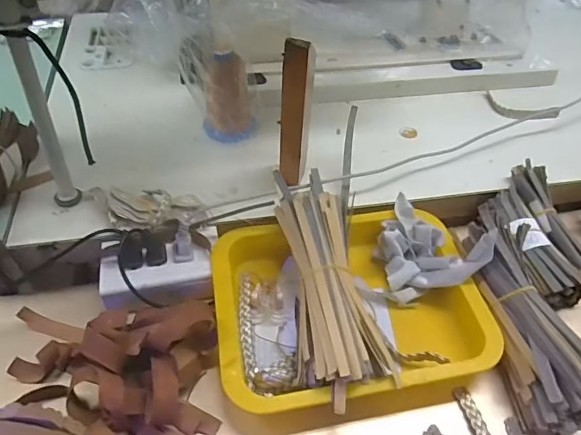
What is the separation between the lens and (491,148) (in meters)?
0.61

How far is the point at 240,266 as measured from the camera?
507 millimetres

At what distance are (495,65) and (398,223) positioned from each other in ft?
1.23

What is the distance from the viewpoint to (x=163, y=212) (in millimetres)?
493

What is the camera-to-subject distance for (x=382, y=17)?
0.79 m

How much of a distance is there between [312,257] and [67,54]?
535 millimetres

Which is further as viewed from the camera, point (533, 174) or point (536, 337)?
point (533, 174)

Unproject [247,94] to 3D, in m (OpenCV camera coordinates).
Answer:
(-0.053, -0.153, 0.582)

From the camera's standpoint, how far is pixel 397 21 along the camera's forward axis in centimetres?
79.3

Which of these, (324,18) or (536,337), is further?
(324,18)

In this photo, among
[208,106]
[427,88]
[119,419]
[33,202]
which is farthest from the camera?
[427,88]

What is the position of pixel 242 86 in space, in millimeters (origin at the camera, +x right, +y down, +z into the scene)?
(-58, -160, 573)

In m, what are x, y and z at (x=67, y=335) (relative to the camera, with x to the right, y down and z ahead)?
(-0.222, 0.117, 0.473)

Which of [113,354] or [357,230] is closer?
[113,354]

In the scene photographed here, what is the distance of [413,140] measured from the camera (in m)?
0.63

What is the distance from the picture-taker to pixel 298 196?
47.4 centimetres

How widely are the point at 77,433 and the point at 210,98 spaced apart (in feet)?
1.26

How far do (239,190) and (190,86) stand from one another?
6.09 inches

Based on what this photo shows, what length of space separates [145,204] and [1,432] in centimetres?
25.6

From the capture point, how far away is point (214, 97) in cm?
57.4

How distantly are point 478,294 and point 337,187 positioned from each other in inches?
7.47

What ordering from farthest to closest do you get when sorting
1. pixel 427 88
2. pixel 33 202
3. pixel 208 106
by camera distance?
1. pixel 427 88
2. pixel 208 106
3. pixel 33 202

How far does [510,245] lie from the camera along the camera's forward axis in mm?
469
